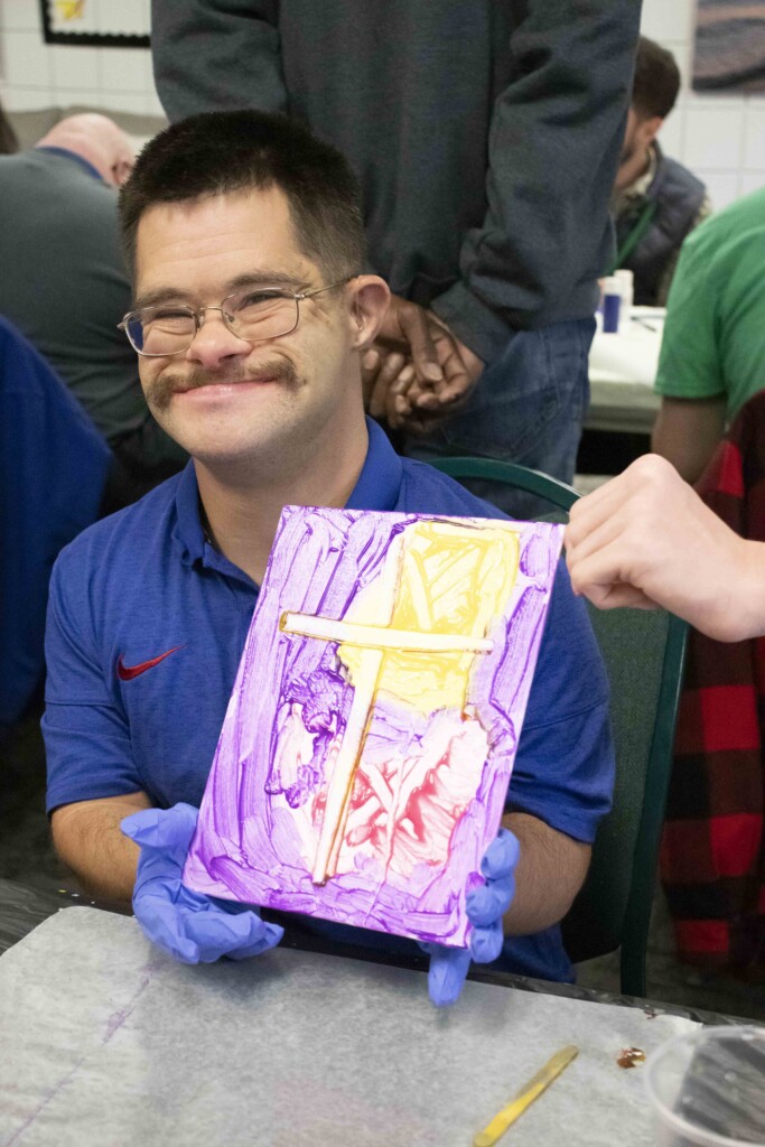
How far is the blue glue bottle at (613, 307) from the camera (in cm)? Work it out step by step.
Edges: (614, 273), (611, 334)
Physical size ~ 15.6 cm
Size in pixels = sqrt((614 - 611)**2 + (334 - 273)**2) = 61 px
Focal length ~ 1210 px
Depth = focal length * physical size / size in pixels = 1210 * 15.6 / 61 = 309.4 cm
